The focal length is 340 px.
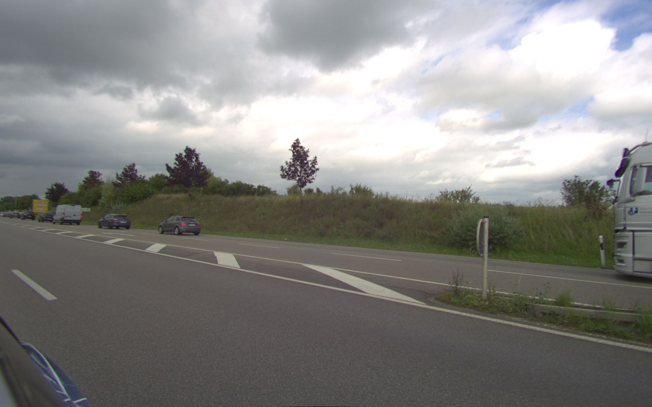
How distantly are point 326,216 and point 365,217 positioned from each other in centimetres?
320

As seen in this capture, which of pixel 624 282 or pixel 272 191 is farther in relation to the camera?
pixel 272 191

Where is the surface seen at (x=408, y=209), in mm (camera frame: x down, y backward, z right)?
(448, -22506, 5827)

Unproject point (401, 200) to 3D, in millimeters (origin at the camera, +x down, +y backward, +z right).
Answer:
(-87, -23931, 5710)

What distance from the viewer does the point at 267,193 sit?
41.3 metres

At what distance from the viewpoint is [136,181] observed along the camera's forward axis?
5646 centimetres

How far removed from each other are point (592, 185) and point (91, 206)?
75.7 metres

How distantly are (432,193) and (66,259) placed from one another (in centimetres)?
2132

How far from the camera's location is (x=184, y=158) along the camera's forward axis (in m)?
43.1

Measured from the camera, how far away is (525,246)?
51.9 feet

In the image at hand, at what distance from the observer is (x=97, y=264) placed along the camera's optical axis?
370 inches

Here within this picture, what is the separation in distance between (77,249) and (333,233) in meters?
14.4

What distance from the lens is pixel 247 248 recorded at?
49.5 ft

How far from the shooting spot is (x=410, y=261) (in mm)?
11578

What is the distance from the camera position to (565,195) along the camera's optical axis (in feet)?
75.2

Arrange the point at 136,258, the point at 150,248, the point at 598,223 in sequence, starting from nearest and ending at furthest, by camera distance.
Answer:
the point at 136,258 < the point at 150,248 < the point at 598,223

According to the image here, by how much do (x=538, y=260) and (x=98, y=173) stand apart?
8122 cm

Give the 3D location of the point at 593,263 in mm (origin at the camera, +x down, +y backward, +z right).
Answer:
(2093, -11872, 9530)

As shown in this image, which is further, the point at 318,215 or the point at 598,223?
the point at 318,215

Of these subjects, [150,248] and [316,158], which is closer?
[150,248]

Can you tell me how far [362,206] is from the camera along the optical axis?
25.2 m

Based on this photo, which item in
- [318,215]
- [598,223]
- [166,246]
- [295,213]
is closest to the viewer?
[166,246]

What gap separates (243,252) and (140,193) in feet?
163
